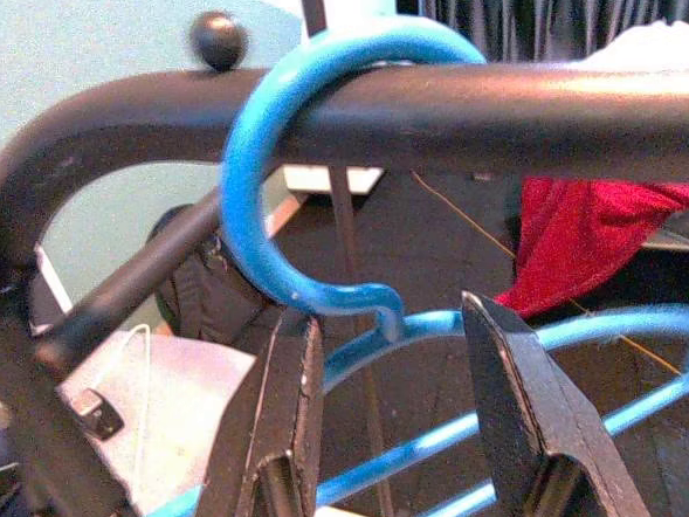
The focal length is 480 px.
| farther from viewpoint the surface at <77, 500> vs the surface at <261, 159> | the surface at <77, 500> |
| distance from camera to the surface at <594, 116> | 7.3cm |
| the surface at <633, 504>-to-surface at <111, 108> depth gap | 2.5cm |
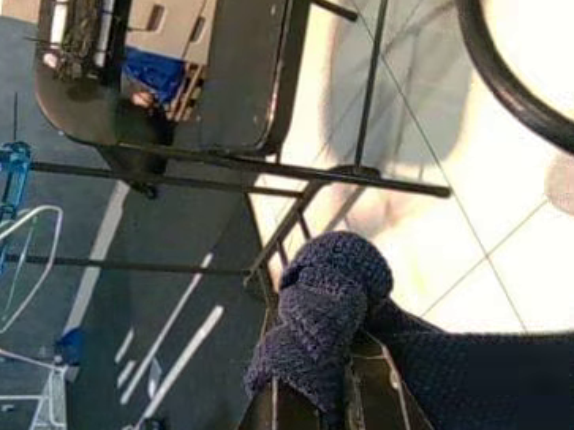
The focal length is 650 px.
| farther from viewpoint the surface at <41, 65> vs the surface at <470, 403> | the surface at <41, 65> |
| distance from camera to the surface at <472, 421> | 9.3cm |
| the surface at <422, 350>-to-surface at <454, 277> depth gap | 106.3cm |
